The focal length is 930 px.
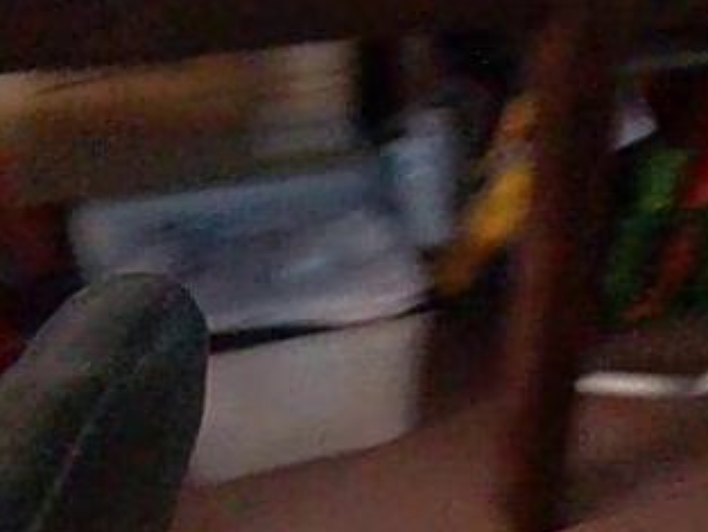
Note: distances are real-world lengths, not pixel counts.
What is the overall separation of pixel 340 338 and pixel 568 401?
26.8 cm

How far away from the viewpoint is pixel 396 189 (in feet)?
3.793

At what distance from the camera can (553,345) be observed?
2.875ft

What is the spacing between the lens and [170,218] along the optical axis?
3.744ft

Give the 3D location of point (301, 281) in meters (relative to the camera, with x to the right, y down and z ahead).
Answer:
(-0.057, 0.018, 1.044)

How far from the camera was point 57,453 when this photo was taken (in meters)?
0.069

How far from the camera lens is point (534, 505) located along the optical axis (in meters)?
1.008

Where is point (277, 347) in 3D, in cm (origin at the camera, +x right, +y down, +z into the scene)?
(-8.3, 9.0, 102.3)

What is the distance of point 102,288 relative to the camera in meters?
0.094

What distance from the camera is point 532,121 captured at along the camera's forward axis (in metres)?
0.781

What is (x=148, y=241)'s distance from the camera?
3.735 ft

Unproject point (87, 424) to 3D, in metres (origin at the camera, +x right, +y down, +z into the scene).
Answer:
(-0.020, 0.012, 0.072)

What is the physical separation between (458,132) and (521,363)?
0.387 metres

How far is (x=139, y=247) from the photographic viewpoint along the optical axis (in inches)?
44.31
